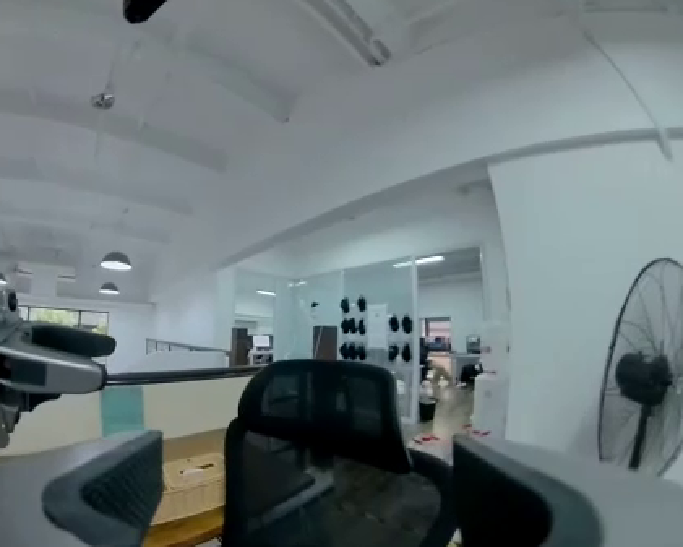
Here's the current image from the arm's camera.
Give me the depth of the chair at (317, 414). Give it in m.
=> 0.40
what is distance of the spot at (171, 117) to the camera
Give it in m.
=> 2.35
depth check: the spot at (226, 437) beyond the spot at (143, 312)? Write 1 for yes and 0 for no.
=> 0
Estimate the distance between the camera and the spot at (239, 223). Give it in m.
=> 2.80
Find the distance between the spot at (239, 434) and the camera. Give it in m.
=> 0.46
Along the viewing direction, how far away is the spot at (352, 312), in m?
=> 3.96
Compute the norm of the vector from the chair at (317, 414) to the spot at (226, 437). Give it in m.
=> 0.28
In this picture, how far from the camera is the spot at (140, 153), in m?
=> 2.64
